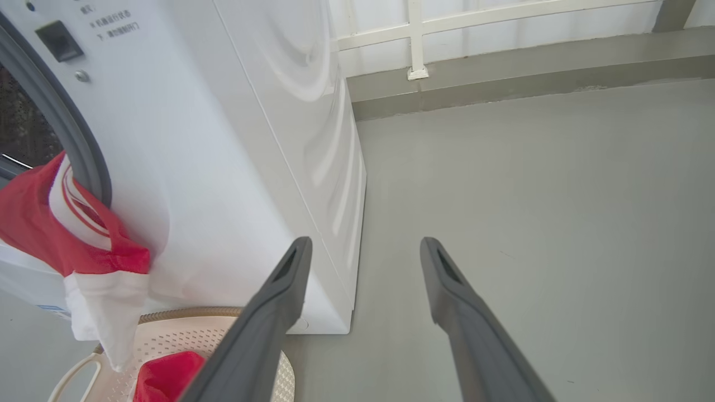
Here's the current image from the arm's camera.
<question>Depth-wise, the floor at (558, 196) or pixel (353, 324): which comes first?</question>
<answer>Pixel (353, 324).</answer>
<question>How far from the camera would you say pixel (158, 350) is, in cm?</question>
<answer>I'd say 46 cm.</answer>
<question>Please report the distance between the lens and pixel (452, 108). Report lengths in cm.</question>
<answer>Looks like 103 cm.</answer>
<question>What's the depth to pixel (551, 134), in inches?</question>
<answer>Somewhere near 32 in.</answer>
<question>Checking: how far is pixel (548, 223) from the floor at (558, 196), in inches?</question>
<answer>About 4 in, straight-line.</answer>
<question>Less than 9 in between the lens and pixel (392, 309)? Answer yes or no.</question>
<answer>no</answer>
